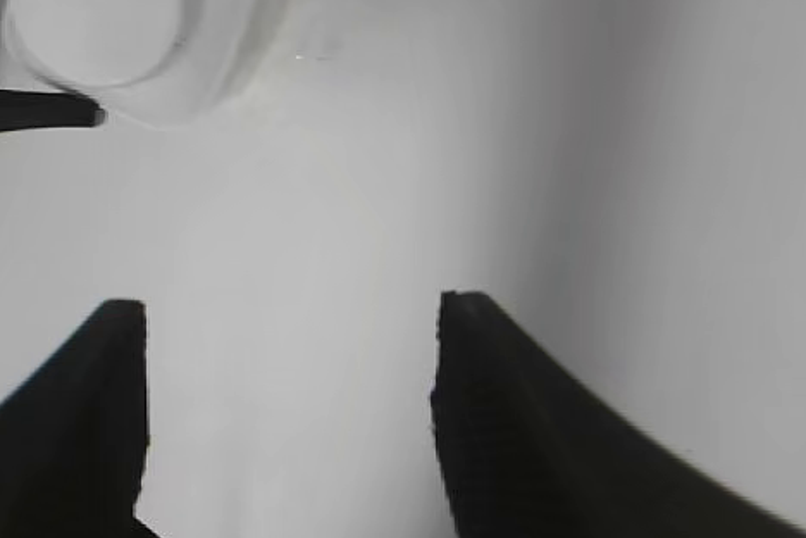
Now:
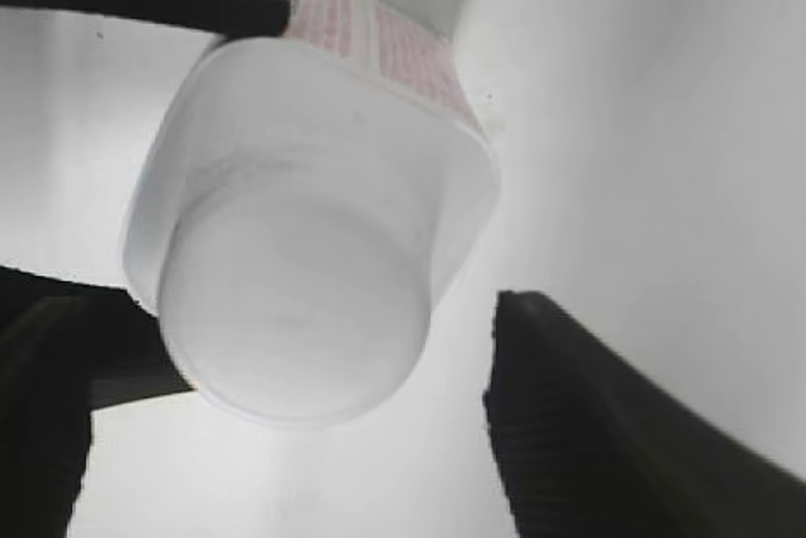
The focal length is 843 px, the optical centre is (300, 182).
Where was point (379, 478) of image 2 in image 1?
[268, 365]
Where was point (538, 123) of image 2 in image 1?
[371, 37]
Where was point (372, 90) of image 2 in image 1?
out of view
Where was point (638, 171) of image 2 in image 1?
[450, 75]
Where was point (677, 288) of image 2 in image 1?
[492, 175]
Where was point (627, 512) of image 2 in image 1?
on the gripper
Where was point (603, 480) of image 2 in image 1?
on the gripper
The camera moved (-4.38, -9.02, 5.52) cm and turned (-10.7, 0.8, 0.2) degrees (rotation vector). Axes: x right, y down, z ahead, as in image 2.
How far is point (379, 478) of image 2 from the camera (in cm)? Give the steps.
Same point in image 1: (268, 365)
Lens distortion: small
With the camera's turn undone = (268, 365) rotated by (10.7, -0.8, -0.2) degrees = (257, 205)
Parallax in y = 205 - 478 = -273 px
Pixels from centre = 205 - 182 = 23 px
Depth = (focal length * move down - pixels from centre * move ahead) / parallax = (843 * (-9.02) - 23 * 5.52) / (-273) = (-7603.86 - 126.96) / (-273) = -7730.82 / (-273) = 28.3 cm
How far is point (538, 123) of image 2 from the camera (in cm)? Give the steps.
Same point in image 1: (371, 37)
Lens distortion: small
With the camera's turn undone = (371, 37) rotated by (10.7, -0.8, -0.2) degrees = (362, -132)
Parallax in y = -132 - 123 = -255 px
Pixels from centre = -132 - 182 = -314 px
Depth = (focal length * move down - pixels from centre * move ahead) / parallax = (843 * (-9.02) - (-314) * 5.52) / (-255) = (-7603.86 - (-1733.28)) / (-255) = -5870.58 / (-255) = 23.0 cm
